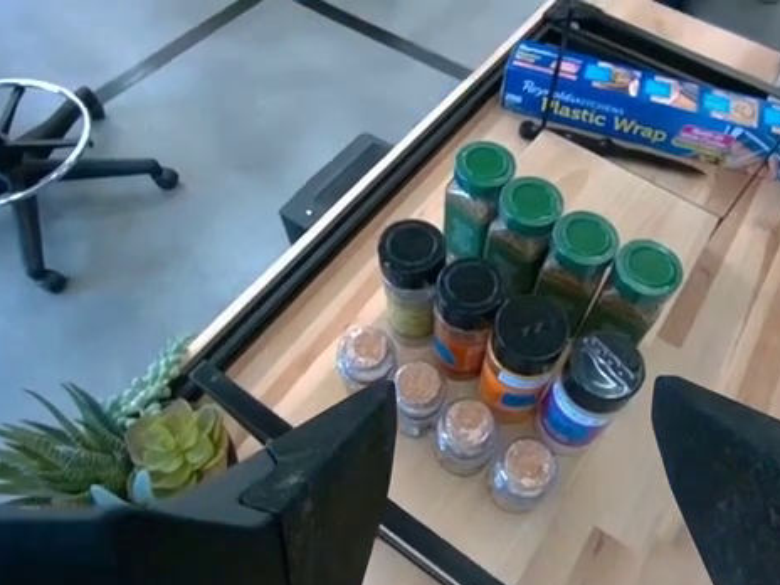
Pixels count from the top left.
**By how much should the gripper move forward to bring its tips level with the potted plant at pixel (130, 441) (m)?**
0.197 m

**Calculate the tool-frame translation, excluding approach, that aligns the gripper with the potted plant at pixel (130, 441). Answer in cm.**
left by 22.8 cm, down by 14.2 cm

